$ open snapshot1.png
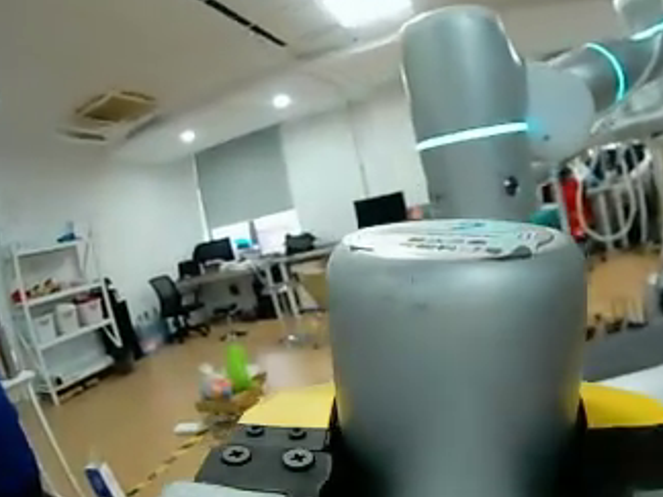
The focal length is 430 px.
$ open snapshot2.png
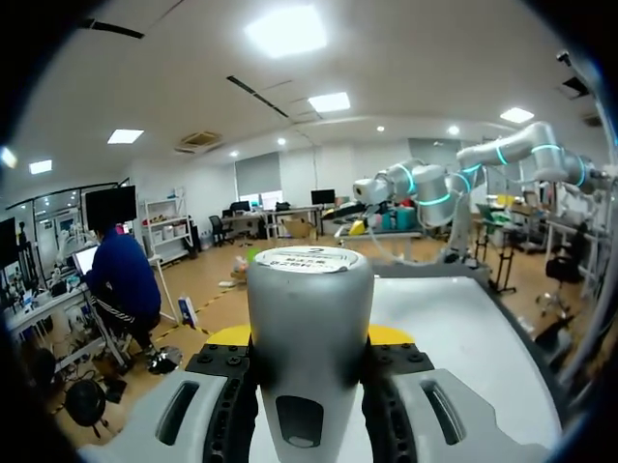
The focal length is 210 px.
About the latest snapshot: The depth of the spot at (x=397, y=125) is 12.1ft.
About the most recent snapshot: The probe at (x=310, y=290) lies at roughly 0.2ft from the camera.
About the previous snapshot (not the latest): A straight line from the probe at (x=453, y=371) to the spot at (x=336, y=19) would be 11.8ft long.
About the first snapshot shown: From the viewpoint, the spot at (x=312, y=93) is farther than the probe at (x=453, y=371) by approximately 15.3ft.
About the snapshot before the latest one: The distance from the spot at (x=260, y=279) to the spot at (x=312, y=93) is 7.4ft.
